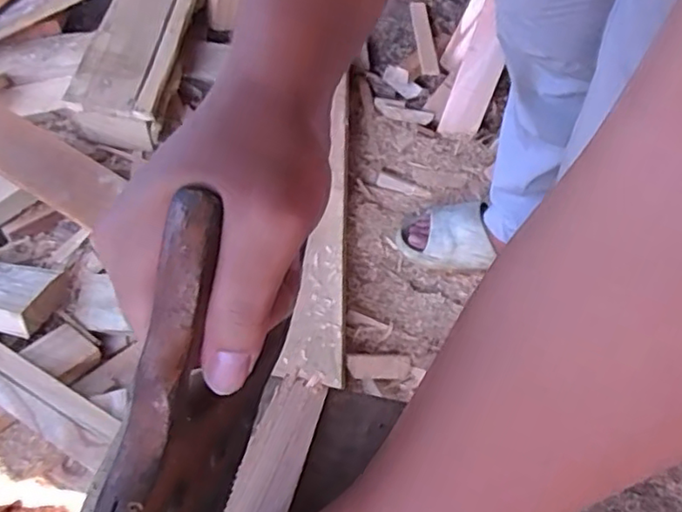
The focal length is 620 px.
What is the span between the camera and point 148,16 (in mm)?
1312

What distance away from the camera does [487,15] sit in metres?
1.183

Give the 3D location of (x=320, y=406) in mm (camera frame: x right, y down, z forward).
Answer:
(-11, 89, 370)

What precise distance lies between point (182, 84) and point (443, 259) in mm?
651

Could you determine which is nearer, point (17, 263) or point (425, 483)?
point (425, 483)

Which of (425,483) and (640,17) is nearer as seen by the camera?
(425,483)

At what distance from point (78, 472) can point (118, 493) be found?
2.294ft

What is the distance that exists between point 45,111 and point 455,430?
1.389m

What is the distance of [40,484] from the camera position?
0.870 metres

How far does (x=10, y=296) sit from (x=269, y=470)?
0.811m

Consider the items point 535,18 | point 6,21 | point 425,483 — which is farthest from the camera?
point 6,21

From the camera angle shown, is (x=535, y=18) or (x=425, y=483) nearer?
(x=425, y=483)

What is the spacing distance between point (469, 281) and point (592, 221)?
961mm

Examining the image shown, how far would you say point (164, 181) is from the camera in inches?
8.83

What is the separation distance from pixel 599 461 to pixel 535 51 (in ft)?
2.109

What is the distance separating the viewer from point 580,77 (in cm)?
72.6

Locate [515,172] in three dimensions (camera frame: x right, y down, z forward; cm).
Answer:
(27.7, -13.2, 98.0)

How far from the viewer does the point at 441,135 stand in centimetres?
127.7

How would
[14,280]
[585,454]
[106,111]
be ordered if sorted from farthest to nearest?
1. [106,111]
2. [14,280]
3. [585,454]

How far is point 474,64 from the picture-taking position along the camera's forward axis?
122.4 cm

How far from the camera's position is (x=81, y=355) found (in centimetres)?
98.0

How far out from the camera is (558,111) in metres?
0.810

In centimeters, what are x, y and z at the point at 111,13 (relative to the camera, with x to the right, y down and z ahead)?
(-48.0, -50.8, 132.8)
